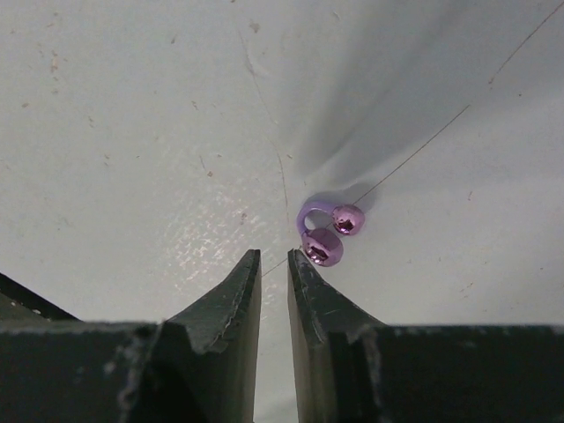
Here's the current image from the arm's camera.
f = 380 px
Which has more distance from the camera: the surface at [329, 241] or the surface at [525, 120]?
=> The surface at [329, 241]
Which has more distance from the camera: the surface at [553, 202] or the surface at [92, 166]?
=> The surface at [92, 166]
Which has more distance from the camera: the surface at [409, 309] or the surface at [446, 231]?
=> The surface at [409, 309]
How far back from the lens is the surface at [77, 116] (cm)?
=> 16.2 centimeters
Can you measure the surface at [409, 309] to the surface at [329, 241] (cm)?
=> 6.1 centimeters
